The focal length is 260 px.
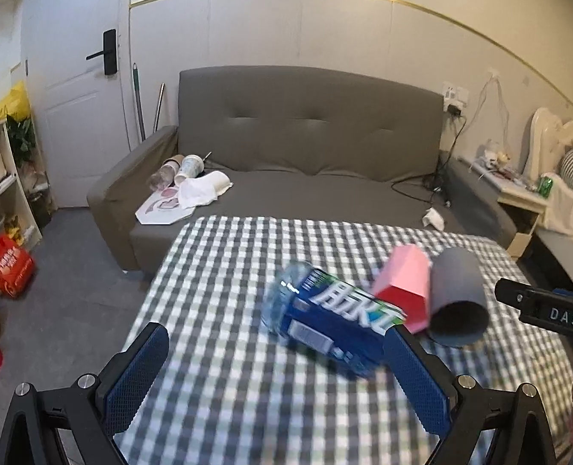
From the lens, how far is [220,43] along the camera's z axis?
0.91m

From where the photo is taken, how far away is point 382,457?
0.14 m

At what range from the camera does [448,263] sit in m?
0.25

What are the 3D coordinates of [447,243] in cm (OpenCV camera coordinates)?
(26.7, 1.4, 37.9)

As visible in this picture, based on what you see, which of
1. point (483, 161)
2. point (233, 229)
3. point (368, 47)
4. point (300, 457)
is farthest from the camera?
point (483, 161)

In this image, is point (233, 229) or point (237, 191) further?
point (237, 191)

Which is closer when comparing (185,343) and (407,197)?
(185,343)

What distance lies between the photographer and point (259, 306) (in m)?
0.27

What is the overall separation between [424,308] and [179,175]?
911 millimetres

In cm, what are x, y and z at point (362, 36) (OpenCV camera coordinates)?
(33.8, -86.1, 87.3)

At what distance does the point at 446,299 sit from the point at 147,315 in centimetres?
30.5

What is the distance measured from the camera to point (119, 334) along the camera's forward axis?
726mm

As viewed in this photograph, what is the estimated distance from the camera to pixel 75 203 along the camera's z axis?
1.36 m

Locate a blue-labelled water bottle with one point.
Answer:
(328,321)

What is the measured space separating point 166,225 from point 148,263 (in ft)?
0.52

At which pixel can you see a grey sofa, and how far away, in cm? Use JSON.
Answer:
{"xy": [307, 138], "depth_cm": 103.4}

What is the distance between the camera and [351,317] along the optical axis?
0.604 feet

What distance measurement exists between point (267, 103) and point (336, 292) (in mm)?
975

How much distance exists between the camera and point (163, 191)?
0.90 m
